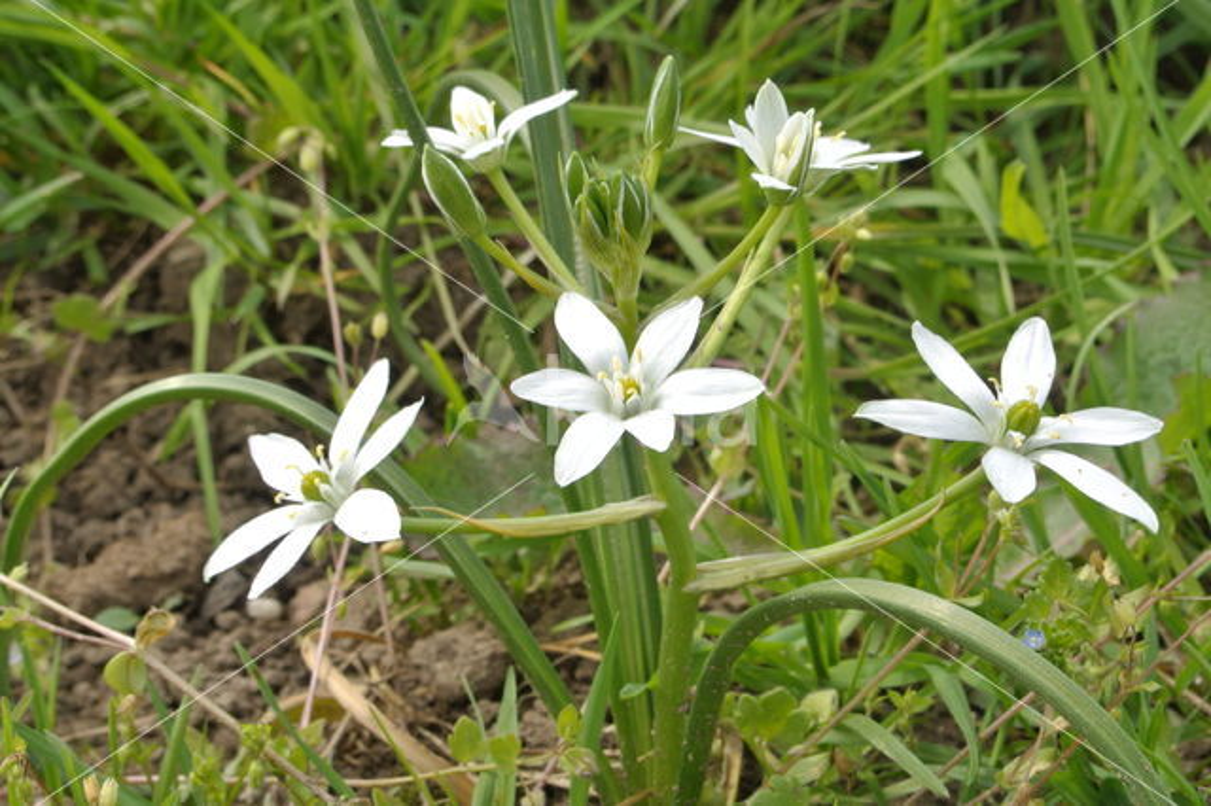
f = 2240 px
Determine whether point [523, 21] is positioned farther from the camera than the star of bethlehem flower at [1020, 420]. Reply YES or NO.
YES.
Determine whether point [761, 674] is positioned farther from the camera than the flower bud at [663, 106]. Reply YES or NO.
YES.
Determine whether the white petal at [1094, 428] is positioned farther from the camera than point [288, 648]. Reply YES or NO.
NO.
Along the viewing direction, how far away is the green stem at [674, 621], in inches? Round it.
~12 inches.
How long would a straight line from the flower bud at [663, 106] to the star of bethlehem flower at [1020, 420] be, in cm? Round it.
~7 centimetres.
